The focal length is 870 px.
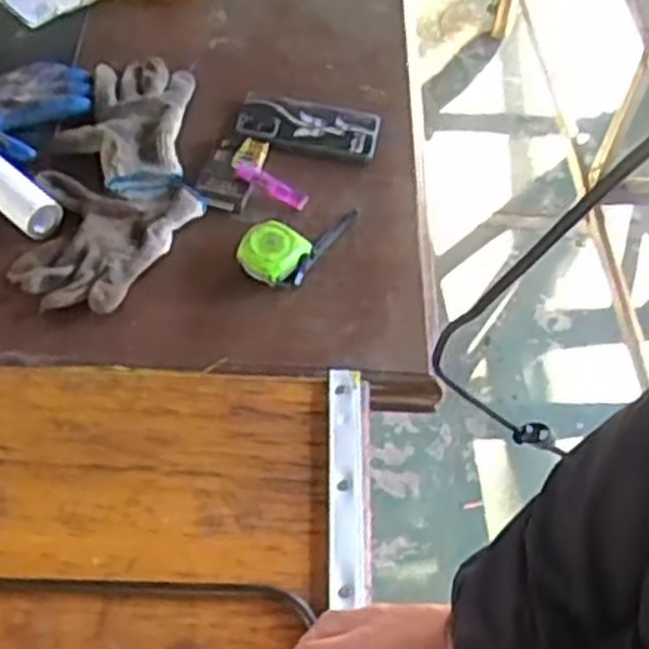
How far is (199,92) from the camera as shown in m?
1.02

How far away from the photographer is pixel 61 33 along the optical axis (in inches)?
42.47

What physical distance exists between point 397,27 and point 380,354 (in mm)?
455

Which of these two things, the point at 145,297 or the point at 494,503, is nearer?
the point at 145,297

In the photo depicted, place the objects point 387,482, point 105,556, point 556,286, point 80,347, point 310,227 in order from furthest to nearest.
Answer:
point 556,286 → point 387,482 → point 310,227 → point 80,347 → point 105,556

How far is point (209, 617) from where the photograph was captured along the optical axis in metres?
0.66

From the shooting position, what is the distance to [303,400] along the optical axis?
0.78 m

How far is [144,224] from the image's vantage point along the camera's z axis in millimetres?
872

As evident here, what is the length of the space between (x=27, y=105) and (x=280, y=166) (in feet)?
0.92

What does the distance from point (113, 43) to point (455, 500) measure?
0.94 metres

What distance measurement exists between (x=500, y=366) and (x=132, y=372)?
1.05 metres

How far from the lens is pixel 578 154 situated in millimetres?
1926

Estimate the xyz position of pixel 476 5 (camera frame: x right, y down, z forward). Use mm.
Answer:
(413, -865, 2394)

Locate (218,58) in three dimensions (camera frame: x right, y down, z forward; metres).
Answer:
(-0.123, -0.310, 1.039)

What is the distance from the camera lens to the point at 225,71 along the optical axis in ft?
3.40

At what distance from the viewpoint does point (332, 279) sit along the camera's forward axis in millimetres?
853

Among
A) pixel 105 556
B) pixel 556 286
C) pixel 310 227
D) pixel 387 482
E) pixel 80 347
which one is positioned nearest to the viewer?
pixel 105 556

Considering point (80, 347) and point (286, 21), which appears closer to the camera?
point (80, 347)

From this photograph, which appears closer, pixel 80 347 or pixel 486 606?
pixel 486 606

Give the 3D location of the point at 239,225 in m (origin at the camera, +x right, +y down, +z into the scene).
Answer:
(-0.086, -0.099, 0.890)

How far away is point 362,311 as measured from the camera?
842mm

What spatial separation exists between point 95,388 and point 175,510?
0.459 ft

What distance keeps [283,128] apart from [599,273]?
3.581ft
